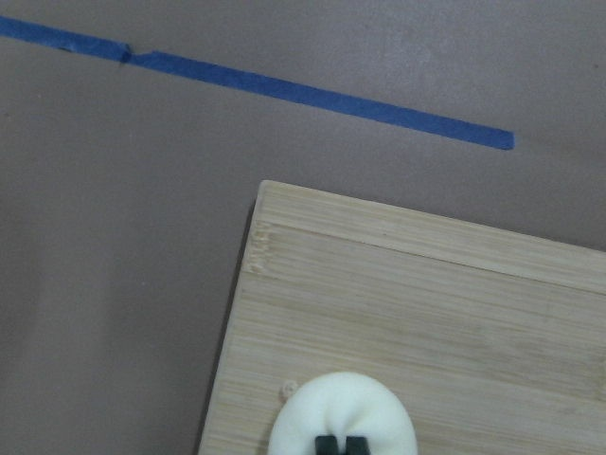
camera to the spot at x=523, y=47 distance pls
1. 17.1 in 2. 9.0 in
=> 2
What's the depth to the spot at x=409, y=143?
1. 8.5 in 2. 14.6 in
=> 1
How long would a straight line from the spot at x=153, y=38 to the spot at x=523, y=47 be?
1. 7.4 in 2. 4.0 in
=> 1
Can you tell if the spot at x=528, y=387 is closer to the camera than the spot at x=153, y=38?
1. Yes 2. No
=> 1
